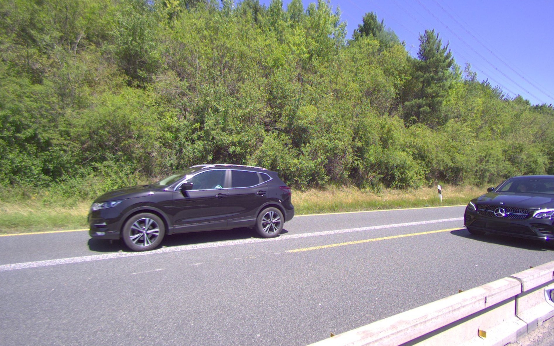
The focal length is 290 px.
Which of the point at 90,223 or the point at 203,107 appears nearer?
the point at 90,223

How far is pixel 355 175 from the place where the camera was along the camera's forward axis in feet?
57.3

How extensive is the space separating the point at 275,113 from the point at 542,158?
94.6 feet

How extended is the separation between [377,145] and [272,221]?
39.3 ft

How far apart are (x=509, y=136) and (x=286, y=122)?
26.0 meters

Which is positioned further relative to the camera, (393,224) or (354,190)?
(354,190)

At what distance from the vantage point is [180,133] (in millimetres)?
12039

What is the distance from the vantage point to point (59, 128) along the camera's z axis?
10.0 metres

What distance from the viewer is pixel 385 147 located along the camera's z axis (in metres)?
18.0

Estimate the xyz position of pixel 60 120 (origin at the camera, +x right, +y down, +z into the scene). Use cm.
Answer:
(-788, -182, 1057)

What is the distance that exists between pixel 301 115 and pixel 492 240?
408 inches

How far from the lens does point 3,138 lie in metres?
9.18

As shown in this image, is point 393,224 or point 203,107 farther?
point 203,107

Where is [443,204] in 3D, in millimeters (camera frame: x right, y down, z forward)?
(8368, 1507, 14409)

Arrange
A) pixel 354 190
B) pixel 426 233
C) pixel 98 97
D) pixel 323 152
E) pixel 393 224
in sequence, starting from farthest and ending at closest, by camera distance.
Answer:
pixel 354 190 > pixel 323 152 > pixel 98 97 > pixel 393 224 > pixel 426 233

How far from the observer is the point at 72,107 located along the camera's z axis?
36.0ft

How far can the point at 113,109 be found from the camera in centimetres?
1066

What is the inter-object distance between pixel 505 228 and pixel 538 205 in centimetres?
162

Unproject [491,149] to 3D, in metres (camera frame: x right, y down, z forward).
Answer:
(19.26, -2.02, 25.80)

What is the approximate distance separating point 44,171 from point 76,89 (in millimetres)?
4565

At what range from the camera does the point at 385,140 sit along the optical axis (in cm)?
1882

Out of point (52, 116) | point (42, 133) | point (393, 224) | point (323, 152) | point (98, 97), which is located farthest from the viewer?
point (323, 152)

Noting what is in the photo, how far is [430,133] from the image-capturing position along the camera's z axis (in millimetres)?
23999
